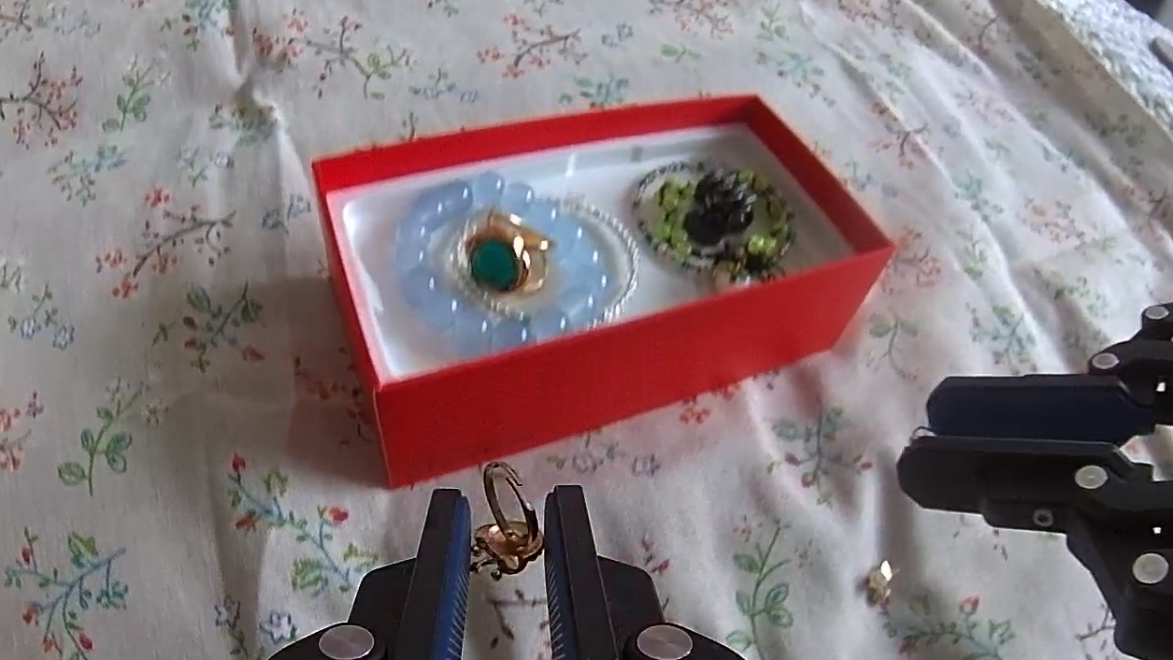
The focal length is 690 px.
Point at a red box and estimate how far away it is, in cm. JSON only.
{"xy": [464, 415], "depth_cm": 18.7}
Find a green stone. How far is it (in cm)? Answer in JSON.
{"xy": [494, 263], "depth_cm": 20.4}
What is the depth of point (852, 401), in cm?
23.5
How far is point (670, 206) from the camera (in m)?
0.238
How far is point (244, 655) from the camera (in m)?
0.164
